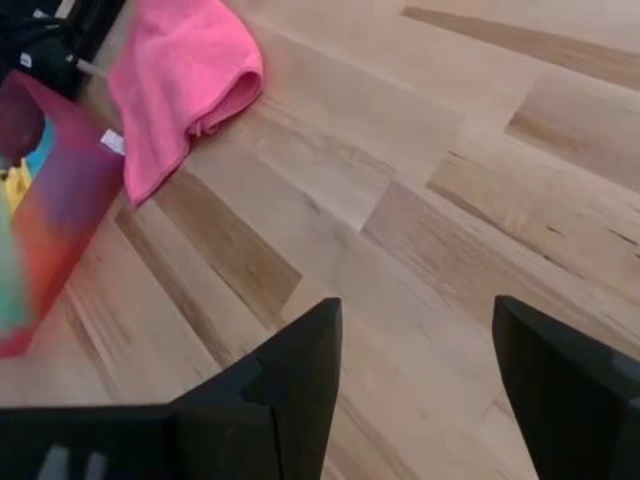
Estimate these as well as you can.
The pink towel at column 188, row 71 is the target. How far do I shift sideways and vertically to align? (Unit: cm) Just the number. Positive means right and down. (-16.9, -6.3)
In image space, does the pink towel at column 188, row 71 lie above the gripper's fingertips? yes
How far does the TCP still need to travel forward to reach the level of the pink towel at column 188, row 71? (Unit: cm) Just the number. 28.4
